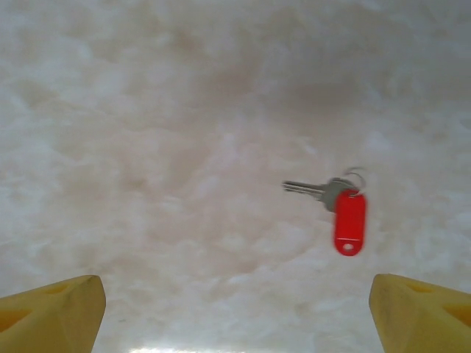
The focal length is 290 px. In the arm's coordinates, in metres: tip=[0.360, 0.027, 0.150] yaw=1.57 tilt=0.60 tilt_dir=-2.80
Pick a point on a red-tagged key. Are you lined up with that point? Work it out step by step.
Red-tagged key: at (346, 213)
Where the gripper would land if lowered straight down: (276, 243)
Error right in the image: about 0.052 m
Error up in the image: about 0.023 m
Image right, in the arm's axes = (cos(yaw), sin(yaw)) = (cos(1.57), sin(1.57)) = (0.001, 1.000)
Image up, in the arm's axes = (-sin(yaw), cos(yaw)) = (-1.000, 0.001)
Move = error right * image right + error up * image up = 0.052 * (0.001, 1.000) + 0.023 * (-1.000, 0.001) = (-0.023, 0.052) m
Target = tip + move = (0.360, 0.027) + (-0.023, 0.052) = (0.337, 0.079) m
Distance to move = sqrt((-0.023)^2 + 0.052^2) = 0.057 m
Lined up (within 0.02 m)? 0.057 >= 0.02, so no
